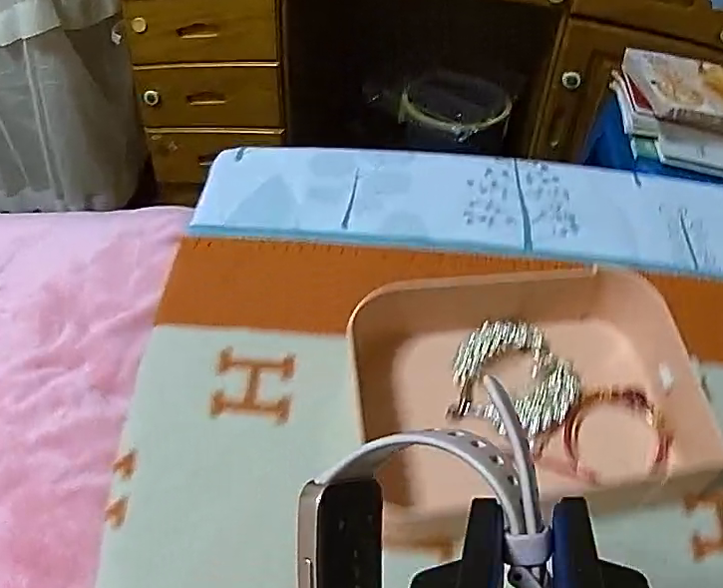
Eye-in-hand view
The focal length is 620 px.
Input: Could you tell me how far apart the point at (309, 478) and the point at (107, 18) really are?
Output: about 46.0 inches
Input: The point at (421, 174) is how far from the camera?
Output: about 18.4 inches
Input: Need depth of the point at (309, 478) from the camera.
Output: about 12.2 inches
